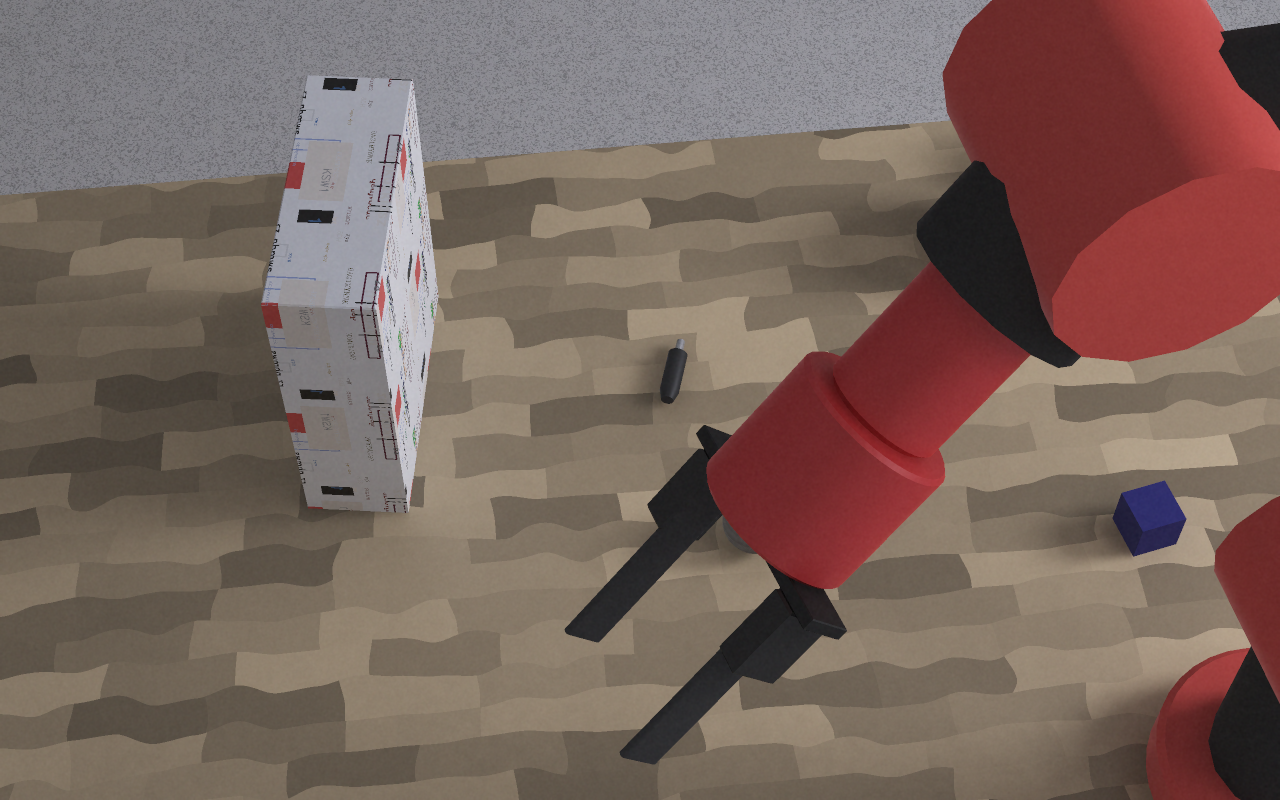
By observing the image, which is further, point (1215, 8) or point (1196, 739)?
point (1215, 8)

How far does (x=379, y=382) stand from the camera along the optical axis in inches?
44.63

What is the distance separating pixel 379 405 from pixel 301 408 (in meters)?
0.04

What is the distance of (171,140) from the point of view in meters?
2.29

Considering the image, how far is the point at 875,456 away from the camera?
75.8 cm

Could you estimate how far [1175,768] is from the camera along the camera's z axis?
3.649 ft

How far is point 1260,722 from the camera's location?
1047 mm

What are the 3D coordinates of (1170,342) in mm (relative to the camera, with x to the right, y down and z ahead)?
(191, -21, 744)

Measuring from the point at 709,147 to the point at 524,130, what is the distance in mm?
907

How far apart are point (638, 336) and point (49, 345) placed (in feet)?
1.23

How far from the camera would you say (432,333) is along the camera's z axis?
131.8 centimetres

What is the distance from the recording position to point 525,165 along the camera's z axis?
4.613 ft

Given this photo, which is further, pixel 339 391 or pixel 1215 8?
pixel 1215 8

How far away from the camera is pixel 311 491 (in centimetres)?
122.9

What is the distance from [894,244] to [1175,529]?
27.7cm

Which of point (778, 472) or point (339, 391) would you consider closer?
point (778, 472)

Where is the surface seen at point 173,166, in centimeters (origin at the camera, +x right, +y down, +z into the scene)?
(-51.2, -25.6, 226.3)

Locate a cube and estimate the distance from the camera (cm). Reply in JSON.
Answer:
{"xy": [1149, 518], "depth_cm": 121.2}
